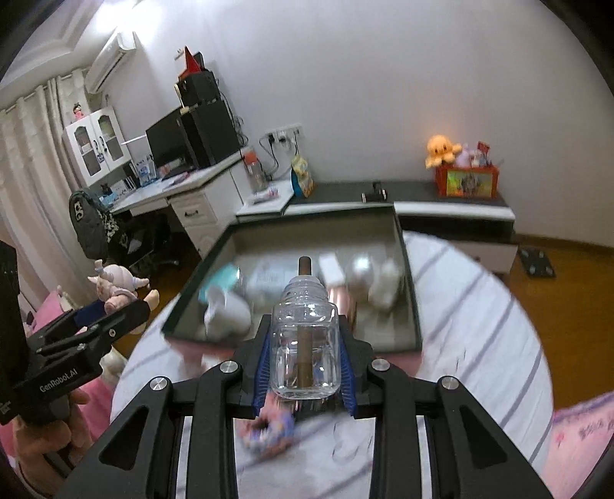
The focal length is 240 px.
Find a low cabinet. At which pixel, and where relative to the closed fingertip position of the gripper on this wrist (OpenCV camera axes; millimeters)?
(453, 215), offset (655, -244, 735)

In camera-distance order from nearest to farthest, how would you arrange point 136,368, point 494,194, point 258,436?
point 258,436
point 136,368
point 494,194

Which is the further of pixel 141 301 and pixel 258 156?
pixel 258 156

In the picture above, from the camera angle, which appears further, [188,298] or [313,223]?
[313,223]

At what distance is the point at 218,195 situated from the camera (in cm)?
116.8

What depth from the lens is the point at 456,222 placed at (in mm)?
892

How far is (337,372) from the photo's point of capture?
0.092 m

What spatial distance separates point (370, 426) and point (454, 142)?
4.381 ft

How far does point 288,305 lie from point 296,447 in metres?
0.153

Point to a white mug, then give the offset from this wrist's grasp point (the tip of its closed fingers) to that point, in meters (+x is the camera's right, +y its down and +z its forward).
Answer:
(226, 311), offset (-0.085, 0.017, 0.120)

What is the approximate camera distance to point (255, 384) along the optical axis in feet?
0.229

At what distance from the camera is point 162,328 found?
243 mm

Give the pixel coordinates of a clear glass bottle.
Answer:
(305, 346)

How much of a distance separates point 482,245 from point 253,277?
1.078m

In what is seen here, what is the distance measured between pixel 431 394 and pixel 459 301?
0.712 feet

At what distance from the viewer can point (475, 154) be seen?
2.783 ft

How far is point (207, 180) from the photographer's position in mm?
1118

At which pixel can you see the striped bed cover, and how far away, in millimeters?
(480, 365), 167 millimeters

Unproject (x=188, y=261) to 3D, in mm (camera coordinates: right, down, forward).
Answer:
(-987, -14, 1892)

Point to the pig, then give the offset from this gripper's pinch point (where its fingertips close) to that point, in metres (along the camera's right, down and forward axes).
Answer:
[115,288], offset (-0.148, -0.017, 0.014)

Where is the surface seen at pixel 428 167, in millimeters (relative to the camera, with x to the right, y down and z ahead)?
(613, -467, 968)

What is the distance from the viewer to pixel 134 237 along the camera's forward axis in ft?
5.029
